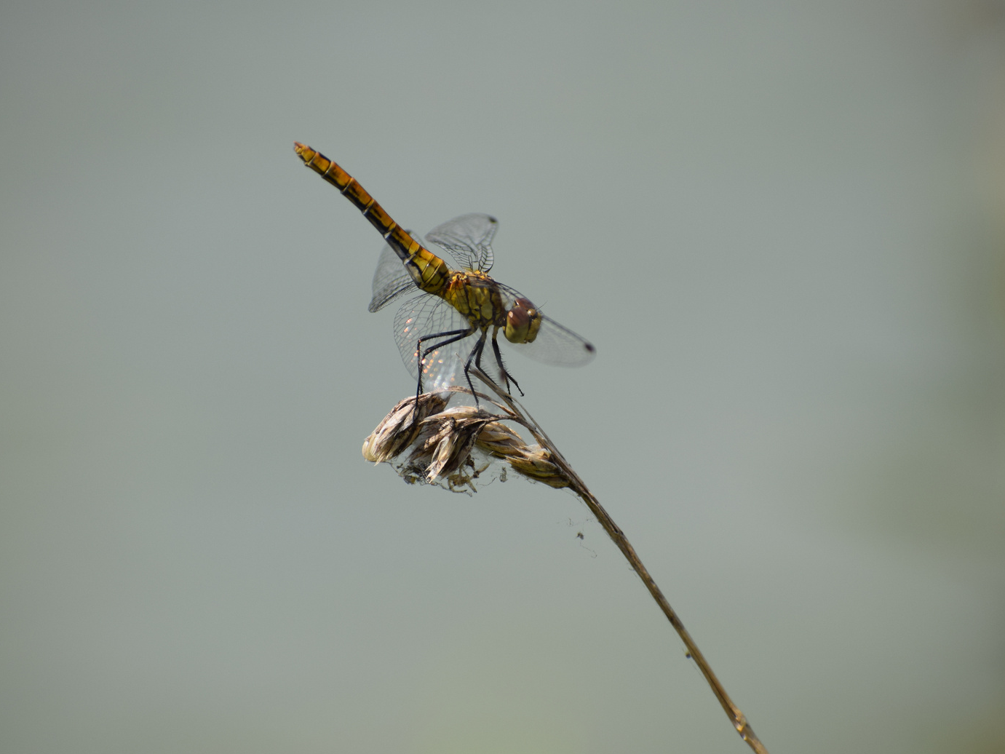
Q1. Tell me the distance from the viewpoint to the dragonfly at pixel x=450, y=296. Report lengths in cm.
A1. 8.4cm.

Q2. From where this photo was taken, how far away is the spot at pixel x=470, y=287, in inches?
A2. 3.2in.

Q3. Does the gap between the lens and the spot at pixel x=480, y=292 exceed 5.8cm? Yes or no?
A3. Yes.

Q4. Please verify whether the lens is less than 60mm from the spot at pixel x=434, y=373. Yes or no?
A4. No.

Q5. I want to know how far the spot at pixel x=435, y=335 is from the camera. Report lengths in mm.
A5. 84mm.

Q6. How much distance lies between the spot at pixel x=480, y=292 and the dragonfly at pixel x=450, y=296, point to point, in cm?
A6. 0.5cm.

